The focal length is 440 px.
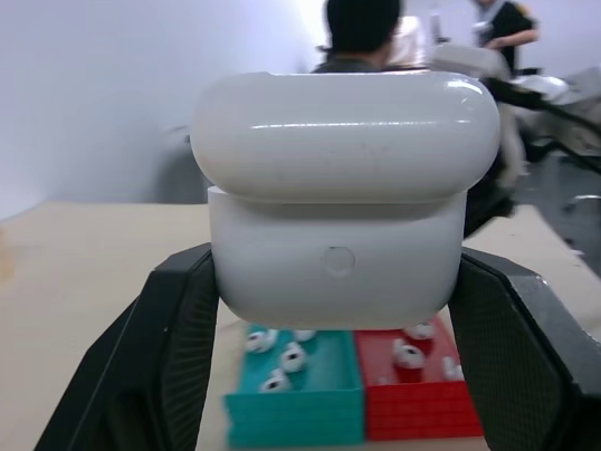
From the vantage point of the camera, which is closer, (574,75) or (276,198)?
(276,198)

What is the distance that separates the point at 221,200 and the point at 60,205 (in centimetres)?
81.7

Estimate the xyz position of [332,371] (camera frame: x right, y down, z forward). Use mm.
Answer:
(23, 105, 313)

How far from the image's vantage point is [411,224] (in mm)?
81

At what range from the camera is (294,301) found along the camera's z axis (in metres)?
0.09

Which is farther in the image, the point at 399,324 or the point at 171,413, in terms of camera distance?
the point at 399,324

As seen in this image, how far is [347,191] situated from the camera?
0.08 meters

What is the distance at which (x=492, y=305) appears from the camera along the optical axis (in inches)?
2.99

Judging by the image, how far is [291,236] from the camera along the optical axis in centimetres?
8.3

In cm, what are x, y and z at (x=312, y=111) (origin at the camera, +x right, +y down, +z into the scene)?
(0.2, -2.0, 7.6)

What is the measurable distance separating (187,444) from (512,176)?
0.923ft

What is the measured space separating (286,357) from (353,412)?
0.283ft

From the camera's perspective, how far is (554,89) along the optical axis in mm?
314

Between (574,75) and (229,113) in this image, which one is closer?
(229,113)

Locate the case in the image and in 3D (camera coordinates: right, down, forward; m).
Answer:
(339,200), at (0.007, -0.005, 0.079)

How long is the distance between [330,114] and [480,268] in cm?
4.1

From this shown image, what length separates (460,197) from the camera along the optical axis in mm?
85

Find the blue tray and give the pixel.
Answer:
(295, 402)

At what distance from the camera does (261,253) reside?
3.33 inches
